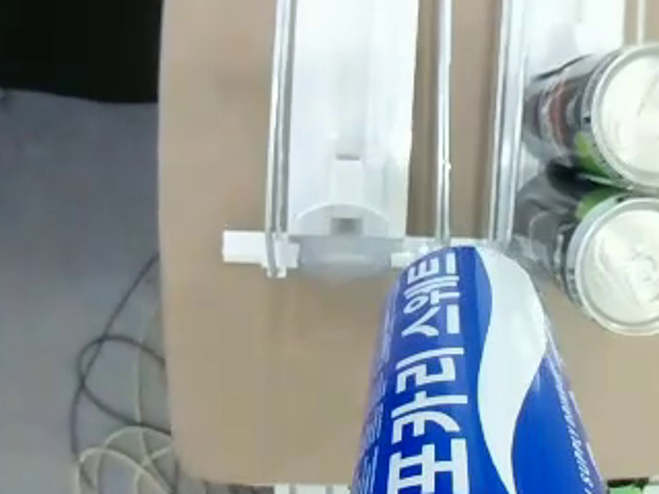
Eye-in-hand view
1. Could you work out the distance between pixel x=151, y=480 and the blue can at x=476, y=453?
As the crow flies, pixel x=151, y=480 to the blue can at x=476, y=453 is 1408 millimeters.
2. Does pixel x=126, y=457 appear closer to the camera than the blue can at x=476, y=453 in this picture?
No
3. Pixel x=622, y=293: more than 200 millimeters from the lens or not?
Yes
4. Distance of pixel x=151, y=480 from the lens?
The distance between the lens and pixel x=151, y=480 is 1405 millimeters.
